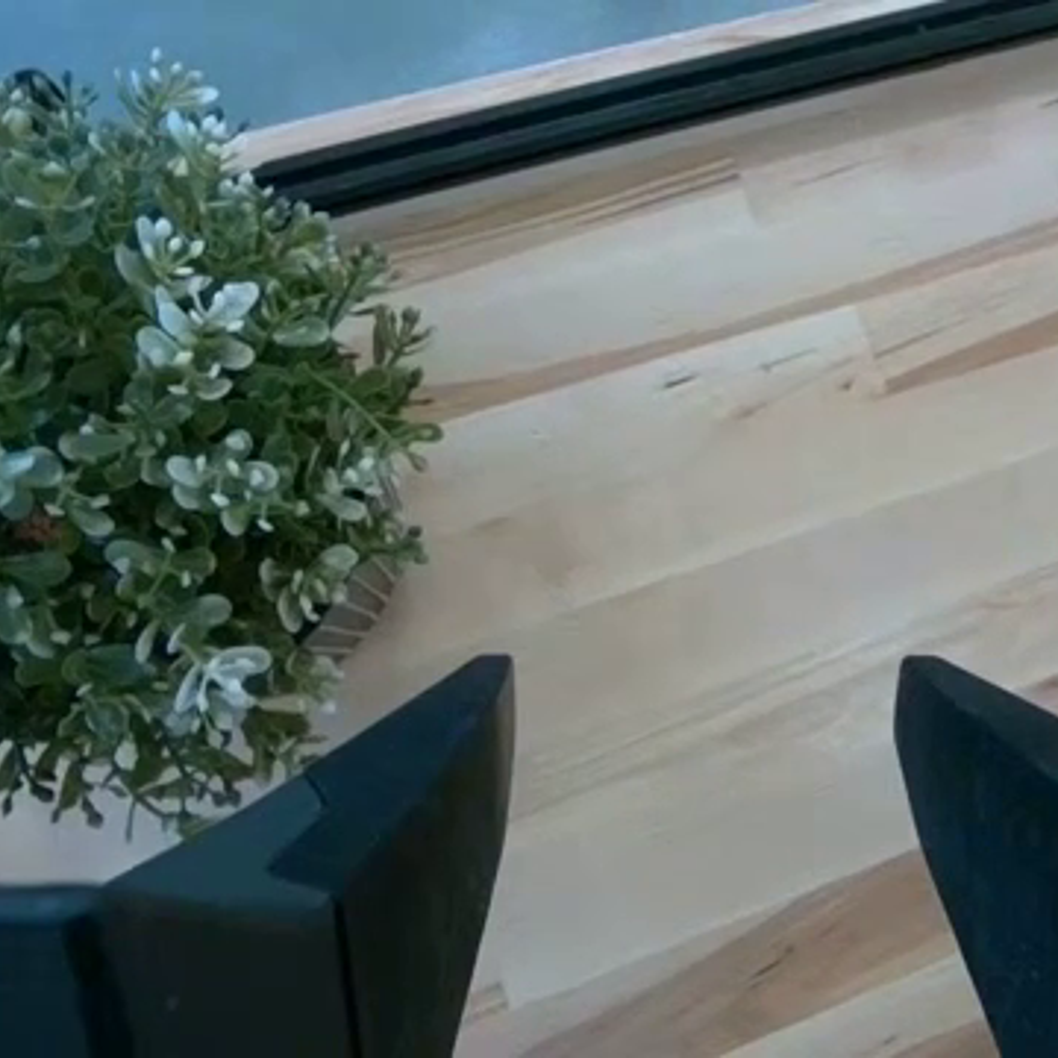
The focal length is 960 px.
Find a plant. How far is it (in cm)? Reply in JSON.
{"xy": [48, 427], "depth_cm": 16.5}
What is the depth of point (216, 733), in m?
0.197
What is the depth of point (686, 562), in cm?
38.8
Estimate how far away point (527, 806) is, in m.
0.366
